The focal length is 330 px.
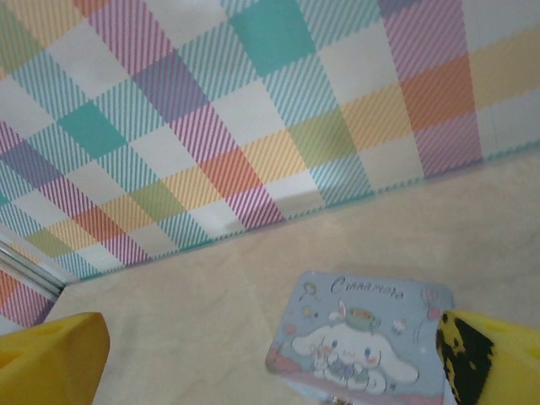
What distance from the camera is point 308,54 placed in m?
0.448

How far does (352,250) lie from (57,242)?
687 millimetres

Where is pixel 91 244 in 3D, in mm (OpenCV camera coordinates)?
(-410, 95, 775)

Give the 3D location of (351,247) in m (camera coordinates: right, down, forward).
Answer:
(0.132, 0.068, 0.511)

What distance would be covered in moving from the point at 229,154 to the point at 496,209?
15.93 inches

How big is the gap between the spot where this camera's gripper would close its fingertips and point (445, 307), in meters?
0.283

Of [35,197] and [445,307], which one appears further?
[35,197]

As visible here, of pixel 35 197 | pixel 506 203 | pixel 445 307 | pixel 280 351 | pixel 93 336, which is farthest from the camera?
pixel 35 197

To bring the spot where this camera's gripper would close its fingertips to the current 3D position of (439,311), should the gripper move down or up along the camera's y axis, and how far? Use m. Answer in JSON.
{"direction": "down", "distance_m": 0.067}

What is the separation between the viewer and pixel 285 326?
0.380 m

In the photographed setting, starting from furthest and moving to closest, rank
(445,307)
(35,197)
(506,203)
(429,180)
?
(35,197) → (429,180) → (506,203) → (445,307)

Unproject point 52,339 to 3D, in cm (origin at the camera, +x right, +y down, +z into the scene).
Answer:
(-4.8, 3.1, 7.4)

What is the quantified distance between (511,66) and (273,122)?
0.329 m

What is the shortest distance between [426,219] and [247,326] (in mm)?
308

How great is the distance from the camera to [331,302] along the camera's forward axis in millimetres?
374

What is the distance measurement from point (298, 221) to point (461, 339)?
0.534 m

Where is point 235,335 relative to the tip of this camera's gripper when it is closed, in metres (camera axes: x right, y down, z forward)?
(-0.047, 0.163, 0.405)

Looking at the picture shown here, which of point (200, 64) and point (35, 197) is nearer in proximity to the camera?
point (200, 64)

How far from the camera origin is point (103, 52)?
1.551 ft

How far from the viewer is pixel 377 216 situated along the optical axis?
531 millimetres

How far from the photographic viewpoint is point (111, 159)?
0.602 m

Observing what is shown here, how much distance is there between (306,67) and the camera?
18.11 inches

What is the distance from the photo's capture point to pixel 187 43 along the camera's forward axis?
454 millimetres

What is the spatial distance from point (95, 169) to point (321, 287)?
1.562ft

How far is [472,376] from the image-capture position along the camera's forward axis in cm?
7.9

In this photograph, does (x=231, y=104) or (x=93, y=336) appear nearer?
(x=93, y=336)

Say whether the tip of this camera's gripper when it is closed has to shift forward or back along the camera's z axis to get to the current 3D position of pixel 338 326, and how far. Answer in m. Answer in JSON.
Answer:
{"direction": "forward", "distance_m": 0.258}
